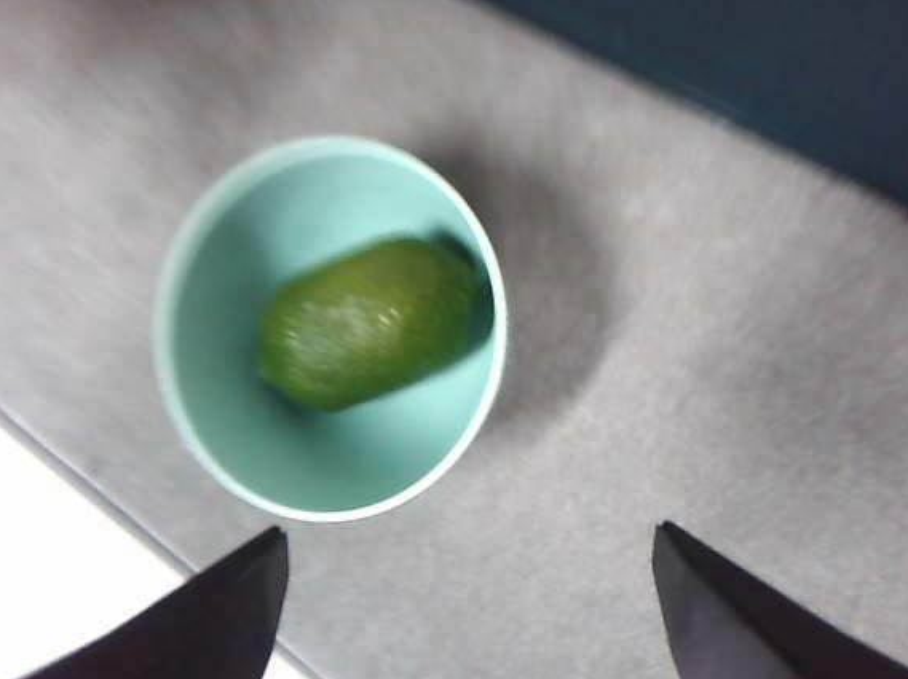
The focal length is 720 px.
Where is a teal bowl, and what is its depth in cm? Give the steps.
Position in the image: (311, 198)
Endpoints: (331, 137), (331, 520)
Span in pixels = 520 - 137 = 383 px
Physical span ≈ 12.0 cm
Depth = focal length × physical span / span in pixels = 720 × 12.0 / 383 = 22.6 cm
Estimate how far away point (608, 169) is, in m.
0.255
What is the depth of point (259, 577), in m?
0.108
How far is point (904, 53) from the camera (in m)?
0.225
